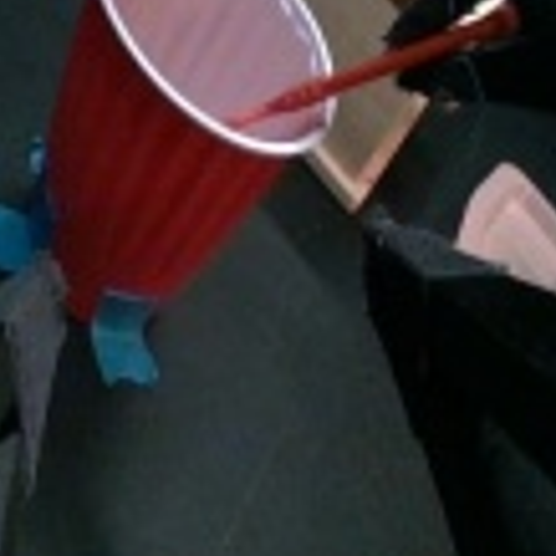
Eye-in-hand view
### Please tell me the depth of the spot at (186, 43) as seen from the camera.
The camera is separated from the spot at (186, 43) by 338 mm.

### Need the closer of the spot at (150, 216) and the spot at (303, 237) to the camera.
Of the two, the spot at (150, 216) and the spot at (303, 237), the one nearest the camera is the spot at (150, 216).

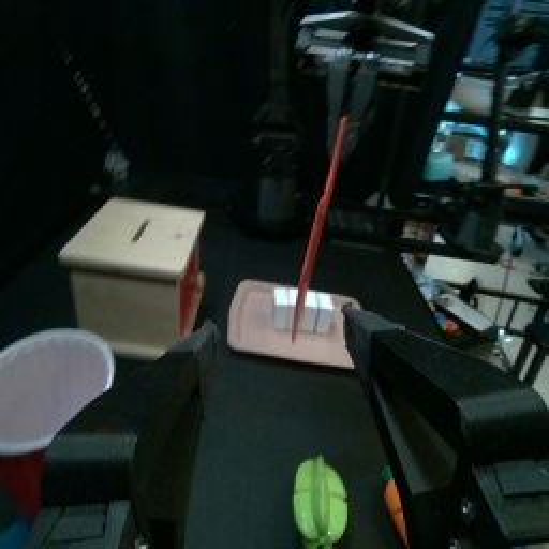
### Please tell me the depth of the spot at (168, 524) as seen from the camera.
The camera is separated from the spot at (168, 524) by 98 mm.

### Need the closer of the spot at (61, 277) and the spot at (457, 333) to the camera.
Of the two, the spot at (61, 277) and the spot at (457, 333), the one nearest the camera is the spot at (61, 277).

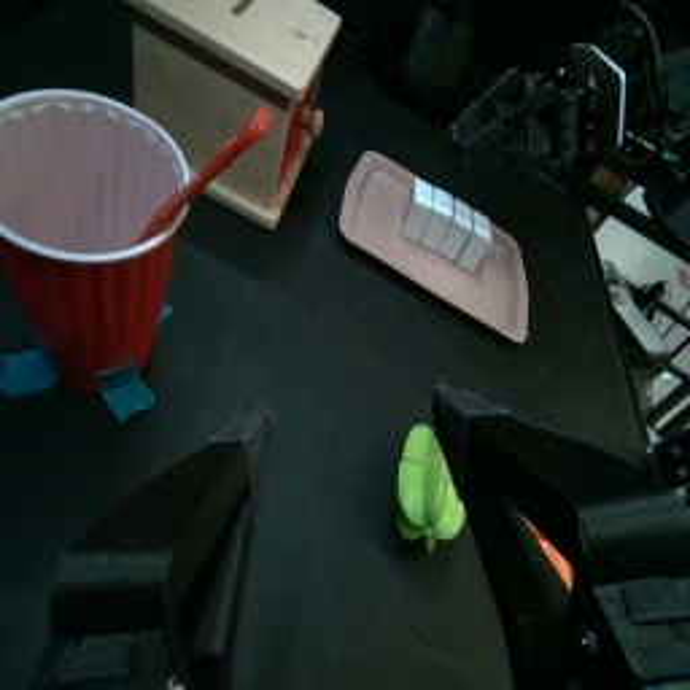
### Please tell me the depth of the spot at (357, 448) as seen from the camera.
The camera is separated from the spot at (357, 448) by 324 mm.

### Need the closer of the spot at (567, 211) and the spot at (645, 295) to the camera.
Of the two, the spot at (567, 211) and the spot at (645, 295), the one nearest the camera is the spot at (567, 211).

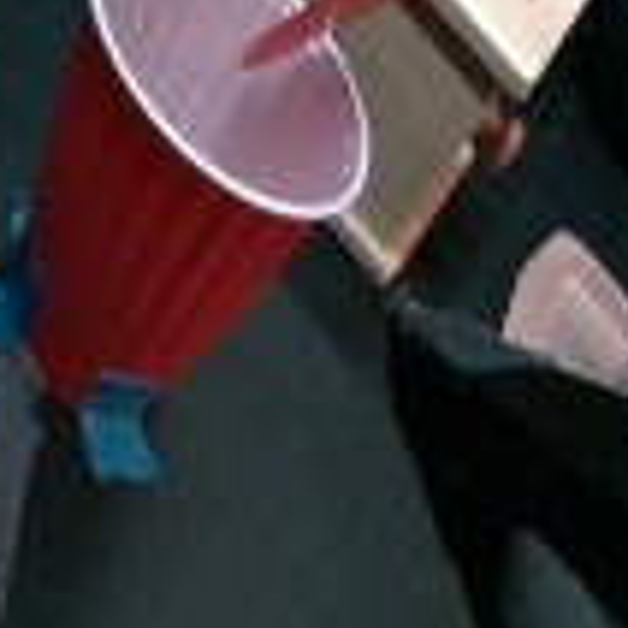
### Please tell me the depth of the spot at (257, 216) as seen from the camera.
The camera is separated from the spot at (257, 216) by 257 mm.

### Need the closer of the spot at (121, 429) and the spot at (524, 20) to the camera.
Of the two, the spot at (121, 429) and the spot at (524, 20), the one nearest the camera is the spot at (121, 429).

